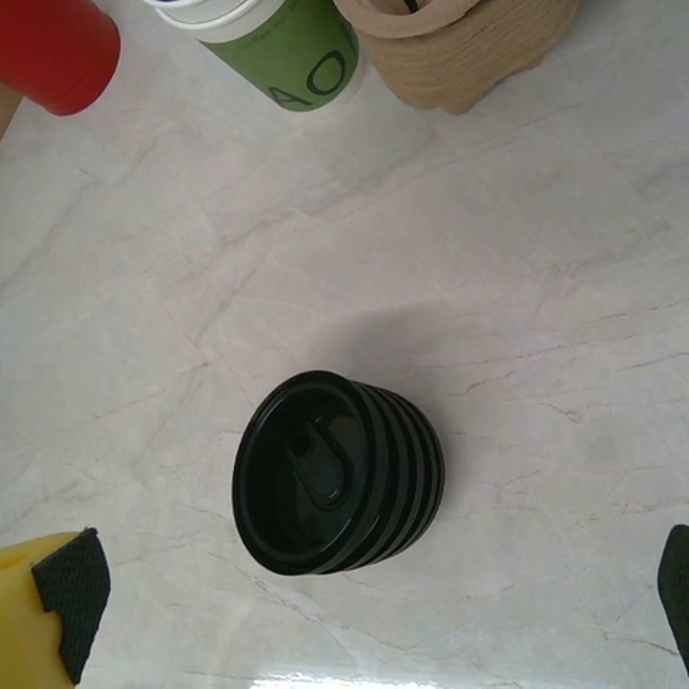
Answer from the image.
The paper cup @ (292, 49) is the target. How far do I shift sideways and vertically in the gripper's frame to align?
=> Left by 46mm, then up by 82mm.
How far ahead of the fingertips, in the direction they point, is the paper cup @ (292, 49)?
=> 265mm.
